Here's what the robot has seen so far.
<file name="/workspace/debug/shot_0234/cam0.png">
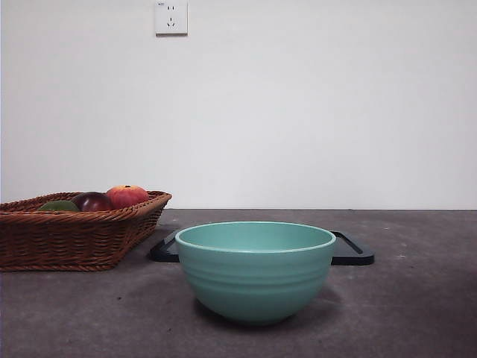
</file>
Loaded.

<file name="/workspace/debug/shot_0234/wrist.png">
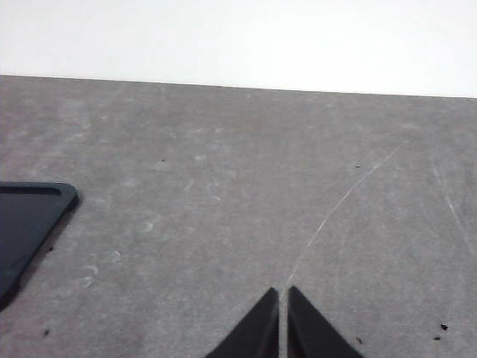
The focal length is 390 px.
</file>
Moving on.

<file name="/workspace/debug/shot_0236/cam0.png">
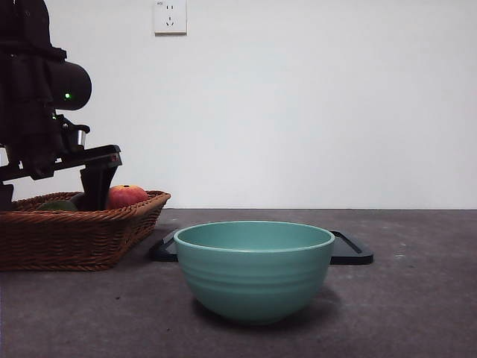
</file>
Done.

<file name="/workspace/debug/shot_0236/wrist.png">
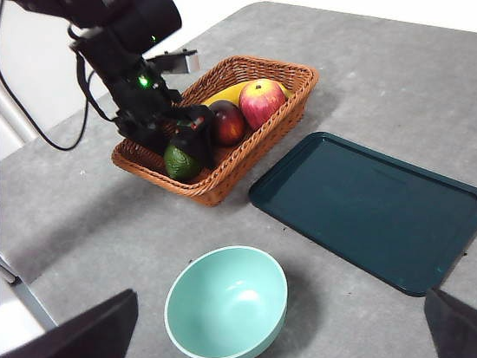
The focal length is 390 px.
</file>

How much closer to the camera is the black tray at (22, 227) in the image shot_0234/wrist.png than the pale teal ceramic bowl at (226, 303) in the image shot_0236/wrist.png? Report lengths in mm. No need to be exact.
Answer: 103 mm
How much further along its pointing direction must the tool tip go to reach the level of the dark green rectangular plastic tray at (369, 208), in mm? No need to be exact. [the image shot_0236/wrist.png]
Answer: 340 mm
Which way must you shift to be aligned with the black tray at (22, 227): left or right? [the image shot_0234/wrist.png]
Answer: left
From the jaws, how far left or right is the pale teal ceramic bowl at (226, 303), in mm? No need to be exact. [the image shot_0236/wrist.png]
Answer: 60 mm to the left
